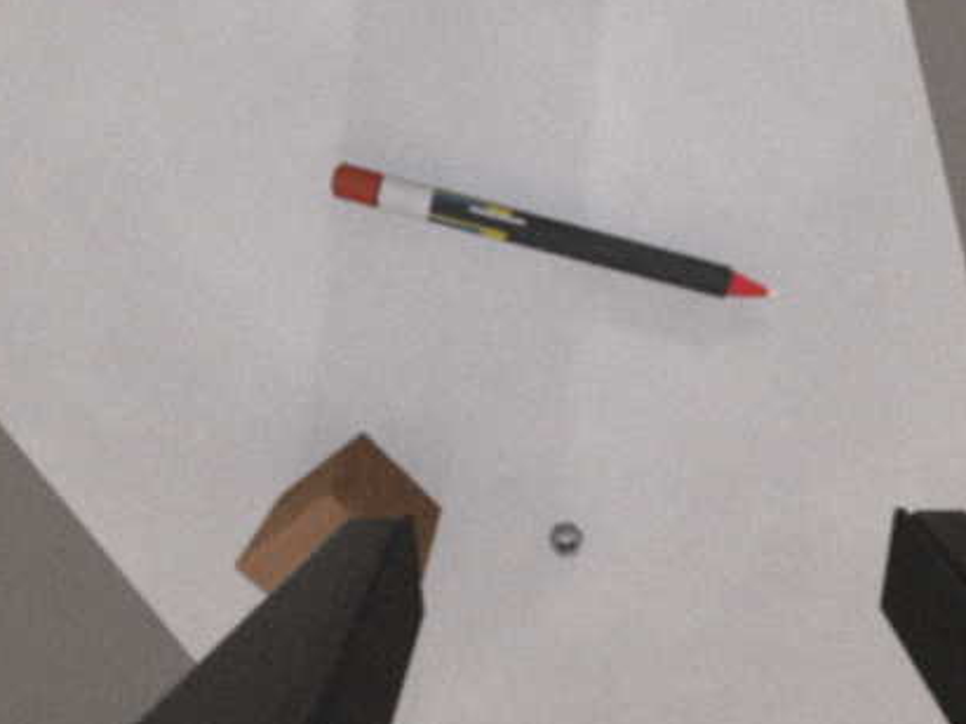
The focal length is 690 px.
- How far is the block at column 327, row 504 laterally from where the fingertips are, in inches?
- Taken left-right from the claw, the block at column 327, row 504 is located 3.0 in to the left.
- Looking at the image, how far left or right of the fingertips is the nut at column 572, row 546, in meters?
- The arm's lateral step to align the jaws with the nut at column 572, row 546 is 0.013 m to the left.
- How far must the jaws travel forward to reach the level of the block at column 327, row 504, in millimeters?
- The axial distance from the jaws to the block at column 327, row 504 is 70 mm.
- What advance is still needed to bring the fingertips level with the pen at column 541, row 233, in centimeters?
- Moving straight along its axis, the tool tip reaches the level of the pen at column 541, row 233 after 9.7 cm.
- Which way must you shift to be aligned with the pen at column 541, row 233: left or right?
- From the hand's current position, the pen at column 541, row 233 is to the left.
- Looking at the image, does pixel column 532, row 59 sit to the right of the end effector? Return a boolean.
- false
